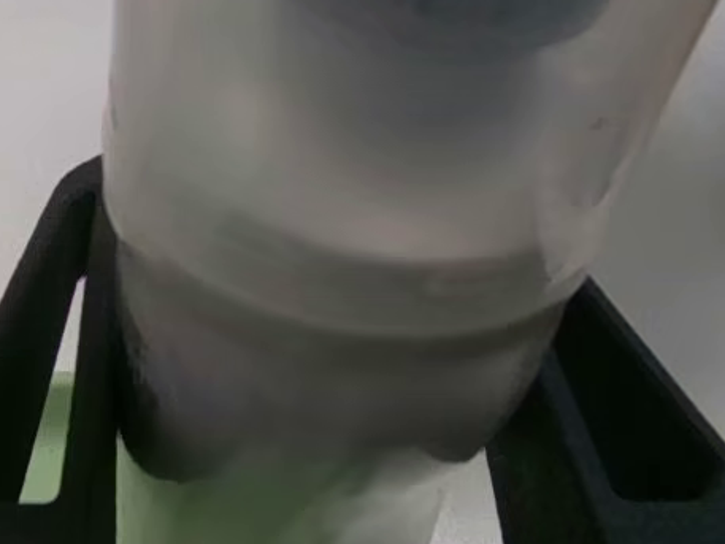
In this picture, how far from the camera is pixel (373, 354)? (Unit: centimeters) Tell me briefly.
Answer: Relative to the camera, pixel (373, 354) sits at a depth of 9.9 cm.
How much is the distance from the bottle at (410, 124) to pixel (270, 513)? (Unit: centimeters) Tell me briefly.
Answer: Measured point to point, the bottle at (410, 124) and pixel (270, 513) are 5.0 cm apart.
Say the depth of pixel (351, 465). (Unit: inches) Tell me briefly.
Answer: The z-distance from the camera to pixel (351, 465) is 4.3 in.
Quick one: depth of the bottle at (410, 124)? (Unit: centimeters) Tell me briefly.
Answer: From where the picture was taken, the bottle at (410, 124) is about 8.6 cm away.
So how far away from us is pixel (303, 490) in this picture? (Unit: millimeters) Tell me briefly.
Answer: The range from the camera to pixel (303, 490) is 112 mm.
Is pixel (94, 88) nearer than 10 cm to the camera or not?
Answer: no
